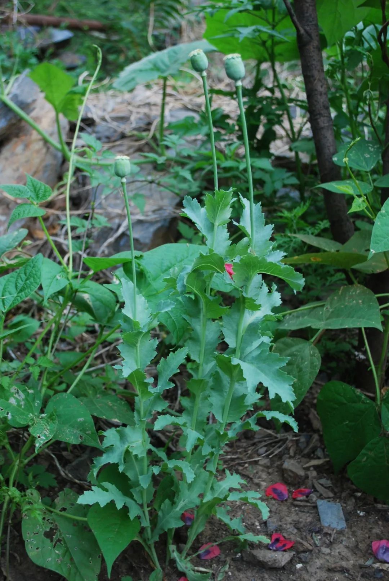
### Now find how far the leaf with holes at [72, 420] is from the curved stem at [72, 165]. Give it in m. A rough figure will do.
Just about 0.48 meters.

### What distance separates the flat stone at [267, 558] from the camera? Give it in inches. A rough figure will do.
Its depth is about 43 inches.

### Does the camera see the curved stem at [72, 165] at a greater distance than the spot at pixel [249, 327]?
yes

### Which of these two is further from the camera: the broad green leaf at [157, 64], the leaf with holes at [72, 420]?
That's the broad green leaf.

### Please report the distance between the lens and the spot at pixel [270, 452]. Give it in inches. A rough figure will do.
Estimated at 51 inches.

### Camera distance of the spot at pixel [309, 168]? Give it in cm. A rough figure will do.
Depth: 175 centimeters.

